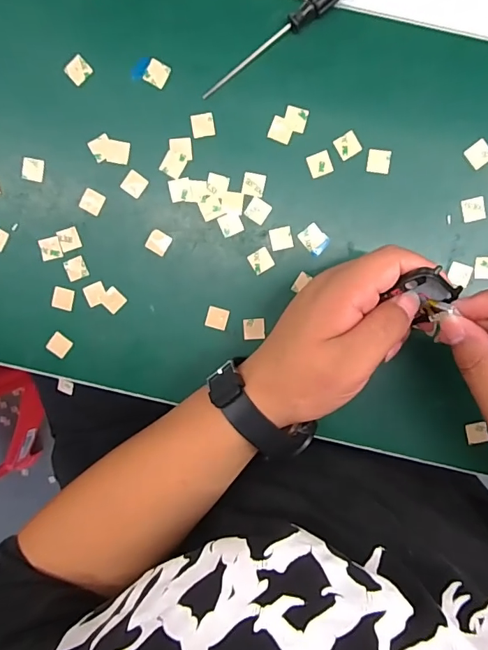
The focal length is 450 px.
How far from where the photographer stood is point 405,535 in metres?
0.290

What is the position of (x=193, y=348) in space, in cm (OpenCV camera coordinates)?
(-3.8, 1.8, 34.3)

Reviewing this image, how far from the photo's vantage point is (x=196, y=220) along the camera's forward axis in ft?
1.084

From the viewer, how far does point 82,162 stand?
33.2 centimetres

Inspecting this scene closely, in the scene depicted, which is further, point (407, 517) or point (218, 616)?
point (407, 517)

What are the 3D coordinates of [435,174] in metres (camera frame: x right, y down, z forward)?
(0.135, -0.106, 0.316)

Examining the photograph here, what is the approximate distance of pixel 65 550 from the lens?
30.7cm

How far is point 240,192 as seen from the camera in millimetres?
328

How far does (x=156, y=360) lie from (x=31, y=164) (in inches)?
6.63

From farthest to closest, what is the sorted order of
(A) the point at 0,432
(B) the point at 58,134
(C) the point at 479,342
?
(A) the point at 0,432
(B) the point at 58,134
(C) the point at 479,342

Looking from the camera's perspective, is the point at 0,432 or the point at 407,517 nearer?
the point at 407,517

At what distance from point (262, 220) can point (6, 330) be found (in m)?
0.212

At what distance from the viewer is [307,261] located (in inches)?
13.04

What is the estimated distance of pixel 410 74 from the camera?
30.6 cm

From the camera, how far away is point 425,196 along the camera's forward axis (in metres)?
0.319

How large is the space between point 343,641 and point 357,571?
43 millimetres

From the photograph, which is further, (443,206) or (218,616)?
(443,206)

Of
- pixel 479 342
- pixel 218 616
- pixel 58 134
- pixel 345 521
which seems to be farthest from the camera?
pixel 58 134

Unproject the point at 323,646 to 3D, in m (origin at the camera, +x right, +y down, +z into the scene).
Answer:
(0.035, 0.143, 0.200)

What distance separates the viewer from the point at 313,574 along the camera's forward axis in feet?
0.763

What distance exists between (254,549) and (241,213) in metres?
0.219

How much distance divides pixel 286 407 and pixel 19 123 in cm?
27.7

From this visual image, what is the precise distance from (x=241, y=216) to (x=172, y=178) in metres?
0.057
